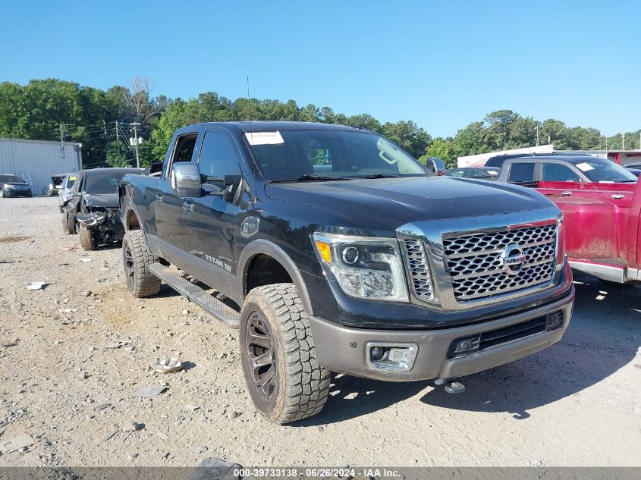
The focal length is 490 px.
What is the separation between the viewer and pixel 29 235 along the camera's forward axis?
42.0ft

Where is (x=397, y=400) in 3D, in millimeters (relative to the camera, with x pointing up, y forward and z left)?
(-1140, 3469, -546)

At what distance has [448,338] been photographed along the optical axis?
8.23ft

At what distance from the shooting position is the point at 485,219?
8.91 ft

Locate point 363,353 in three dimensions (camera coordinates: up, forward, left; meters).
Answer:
(-0.59, 2.54, -0.23)

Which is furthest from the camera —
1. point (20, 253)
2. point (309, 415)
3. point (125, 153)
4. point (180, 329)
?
point (125, 153)

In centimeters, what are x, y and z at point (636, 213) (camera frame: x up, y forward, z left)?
(24, 447, -290)

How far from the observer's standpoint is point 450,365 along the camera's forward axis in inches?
101

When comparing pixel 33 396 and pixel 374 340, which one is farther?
pixel 33 396

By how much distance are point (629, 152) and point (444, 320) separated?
14126 millimetres

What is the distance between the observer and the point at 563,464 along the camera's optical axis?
2666mm

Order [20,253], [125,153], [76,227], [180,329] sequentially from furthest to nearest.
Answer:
[125,153]
[76,227]
[20,253]
[180,329]

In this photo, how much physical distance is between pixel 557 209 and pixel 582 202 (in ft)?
6.87

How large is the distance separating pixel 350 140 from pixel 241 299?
5.75 ft

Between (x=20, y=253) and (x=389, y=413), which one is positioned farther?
(x=20, y=253)

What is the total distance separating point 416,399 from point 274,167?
1975 mm

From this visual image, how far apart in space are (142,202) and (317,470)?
418 cm

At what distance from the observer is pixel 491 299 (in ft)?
8.90

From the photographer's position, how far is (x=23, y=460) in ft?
9.04

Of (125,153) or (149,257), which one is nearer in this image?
(149,257)

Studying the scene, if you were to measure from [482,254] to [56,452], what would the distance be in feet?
8.87

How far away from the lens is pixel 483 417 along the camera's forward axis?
126 inches

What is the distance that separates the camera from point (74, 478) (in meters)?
2.59
